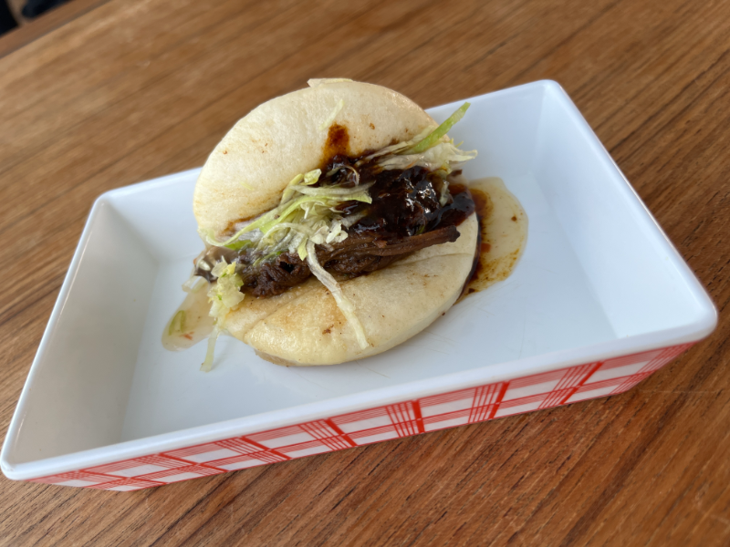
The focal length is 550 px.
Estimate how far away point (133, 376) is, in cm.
23.1
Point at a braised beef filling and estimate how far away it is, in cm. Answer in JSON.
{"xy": [370, 237], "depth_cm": 19.7}
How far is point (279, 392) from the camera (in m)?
0.211
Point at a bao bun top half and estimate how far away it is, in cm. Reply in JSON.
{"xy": [296, 145], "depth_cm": 18.9}
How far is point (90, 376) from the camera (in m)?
0.213
